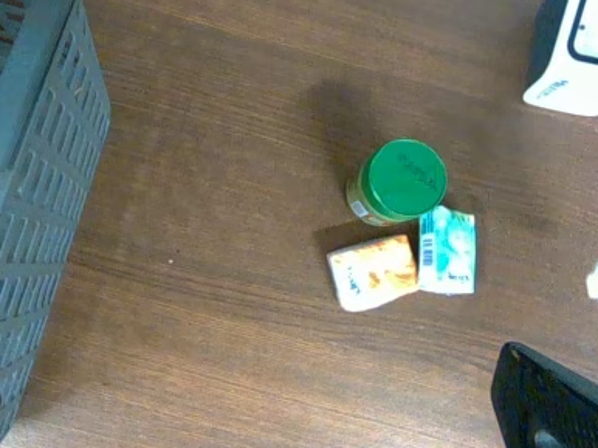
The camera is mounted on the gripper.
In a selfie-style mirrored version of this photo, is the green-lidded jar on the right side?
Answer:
No
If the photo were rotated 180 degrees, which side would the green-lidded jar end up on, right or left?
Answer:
Left
